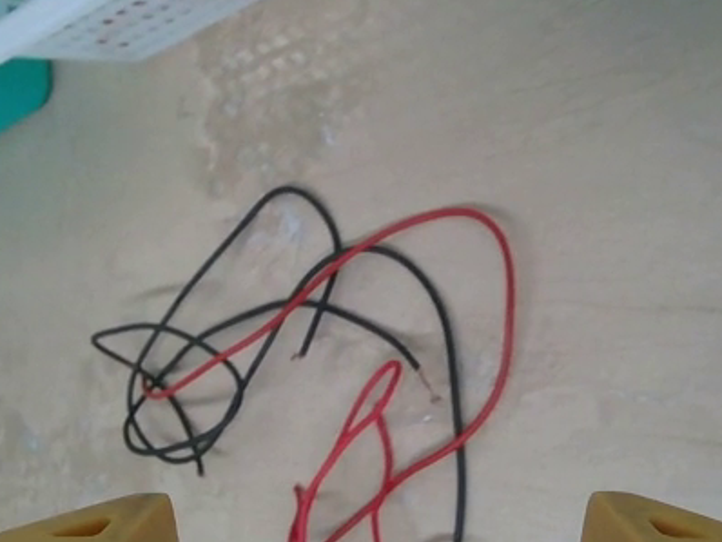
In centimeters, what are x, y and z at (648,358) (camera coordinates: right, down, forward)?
(10.0, 3.0, 24.6)

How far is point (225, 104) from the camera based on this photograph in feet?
1.182

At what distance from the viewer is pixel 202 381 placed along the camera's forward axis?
355 millimetres

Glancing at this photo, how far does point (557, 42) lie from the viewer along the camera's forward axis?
0.890ft

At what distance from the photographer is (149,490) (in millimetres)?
369

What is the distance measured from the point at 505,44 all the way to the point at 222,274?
0.171 meters

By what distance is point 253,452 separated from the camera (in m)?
0.335

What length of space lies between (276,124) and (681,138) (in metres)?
0.181

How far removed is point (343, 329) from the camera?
313mm

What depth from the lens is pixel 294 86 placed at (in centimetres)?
33.8

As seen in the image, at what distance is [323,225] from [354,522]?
129 millimetres

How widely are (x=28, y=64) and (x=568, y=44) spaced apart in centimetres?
30.7

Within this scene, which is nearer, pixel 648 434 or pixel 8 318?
pixel 648 434

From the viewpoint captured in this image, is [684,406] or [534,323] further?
[534,323]

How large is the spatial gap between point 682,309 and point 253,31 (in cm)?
23.8

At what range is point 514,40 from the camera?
281mm

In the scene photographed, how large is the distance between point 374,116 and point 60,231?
0.218 m

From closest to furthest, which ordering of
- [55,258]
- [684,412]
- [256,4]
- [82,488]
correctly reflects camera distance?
1. [684,412]
2. [256,4]
3. [82,488]
4. [55,258]

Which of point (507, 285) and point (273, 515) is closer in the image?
point (507, 285)

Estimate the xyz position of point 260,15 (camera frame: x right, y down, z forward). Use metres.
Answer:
(-0.050, -0.126, 0.353)

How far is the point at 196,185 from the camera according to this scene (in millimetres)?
367

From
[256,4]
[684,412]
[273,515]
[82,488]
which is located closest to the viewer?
[684,412]

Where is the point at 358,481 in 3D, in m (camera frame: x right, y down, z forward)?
(-0.001, 0.089, 0.304)
